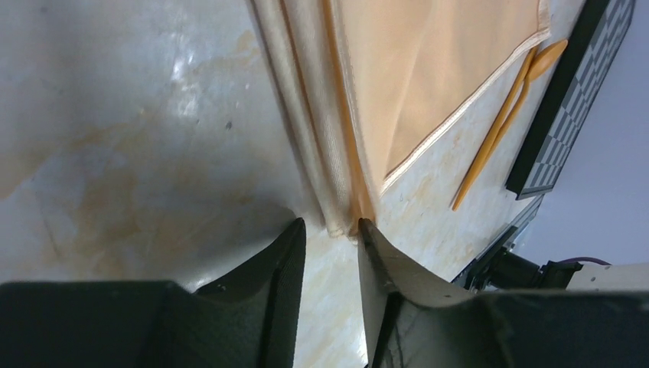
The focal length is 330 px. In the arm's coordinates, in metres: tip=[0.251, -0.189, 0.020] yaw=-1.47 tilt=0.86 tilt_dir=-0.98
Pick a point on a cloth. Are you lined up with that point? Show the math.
Cloth: at (386, 64)
Spot straight below the gripper: (317, 219)
Gap right in the picture ≈ 0.040 m
Gap up in the picture ≈ 0.064 m
Picture right, in the arm's axes = (cos(yaw), sin(yaw)) = (cos(-1.47), sin(-1.47)) = (0.101, -0.995)
Picture up, in the arm's axes = (-sin(yaw), cos(yaw)) = (0.995, 0.101)
Move = gap right × picture right + gap up × picture up = 0.040 × (0.101, -0.995) + 0.064 × (0.995, 0.101) = (0.068, -0.033) m
Goal = tip + move = (0.251, -0.189) + (0.068, -0.033) = (0.319, -0.222) m
Distance to move = √(0.068² + (-0.033)²) = 0.076 m
Lined up (within 0.02 m)? 0.076 ≥ 0.02, so no
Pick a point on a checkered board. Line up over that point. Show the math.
Checkered board: at (604, 17)
Spot straight below the gripper: (317, 219)
Gap right in the picture ≈ 0.432 m
Gap up in the picture ≈ 0.075 m
Picture right, in the arm's axes = (cos(yaw), sin(yaw)) = (cos(-1.47), sin(-1.47)) = (0.101, -0.995)
Picture up, in the arm's axes = (-sin(yaw), cos(yaw)) = (0.995, 0.101)
Move = gap right × picture right + gap up × picture up = 0.432 × (0.101, -0.995) + 0.075 × (0.995, 0.101) = (0.118, -0.422) m
Goal = tip + move = (0.251, -0.189) + (0.118, -0.422) = (0.369, -0.611) m
Distance to move = √(0.118² + (-0.422)²) = 0.438 m
Lined up before moving (within 0.02 m)? 0.438 ≥ 0.02, so no
